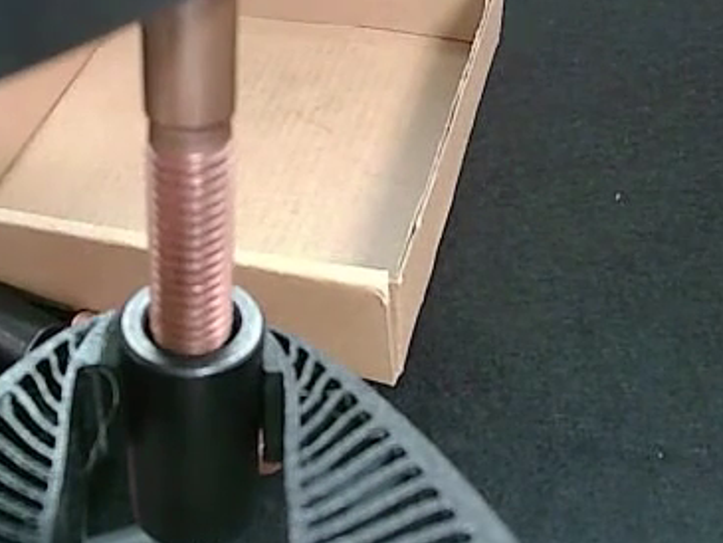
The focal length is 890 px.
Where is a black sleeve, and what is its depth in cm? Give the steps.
Location: (187, 425)
Endpoints: (125, 422), (262, 422)
Size in pixels = 262 - 125 = 137 px
Physical size ~ 1.8 cm
Distance = focal length * physical size / size in pixels = 890 * 1.8 / 137 = 11.7 cm
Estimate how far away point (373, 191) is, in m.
0.29
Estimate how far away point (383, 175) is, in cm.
29.0
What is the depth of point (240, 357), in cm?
11.1
